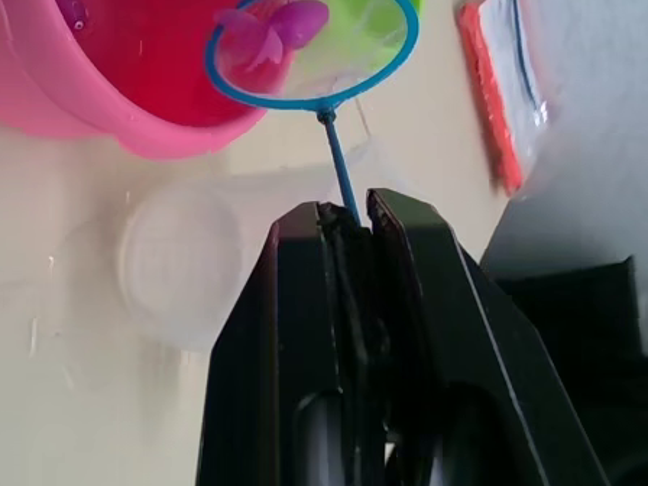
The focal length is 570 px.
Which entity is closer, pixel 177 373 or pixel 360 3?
pixel 360 3

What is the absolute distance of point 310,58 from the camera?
18.8 centimetres

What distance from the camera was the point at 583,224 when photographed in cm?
87.0

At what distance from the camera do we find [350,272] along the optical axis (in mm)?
75

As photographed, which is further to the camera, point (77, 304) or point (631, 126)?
point (631, 126)

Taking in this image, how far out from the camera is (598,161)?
80.6 cm

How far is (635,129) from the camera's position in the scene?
76.0 centimetres

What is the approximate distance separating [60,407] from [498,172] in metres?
0.538

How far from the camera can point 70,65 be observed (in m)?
0.147

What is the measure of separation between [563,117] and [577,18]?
139 mm

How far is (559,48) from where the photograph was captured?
0.735 meters

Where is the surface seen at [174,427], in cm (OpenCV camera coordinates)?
(-7.4, 9.0, 28.4)

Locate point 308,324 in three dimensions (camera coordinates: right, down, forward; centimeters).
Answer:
(-0.2, 0.9, 6.3)

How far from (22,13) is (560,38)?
28.74 inches

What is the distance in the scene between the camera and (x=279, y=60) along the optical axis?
186mm

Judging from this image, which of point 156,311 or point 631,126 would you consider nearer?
point 156,311

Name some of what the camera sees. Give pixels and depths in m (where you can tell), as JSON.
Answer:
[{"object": "pink fish", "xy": [276, 26], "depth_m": 0.187}, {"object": "net", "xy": [313, 36]}]

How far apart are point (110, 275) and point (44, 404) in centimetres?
5.8
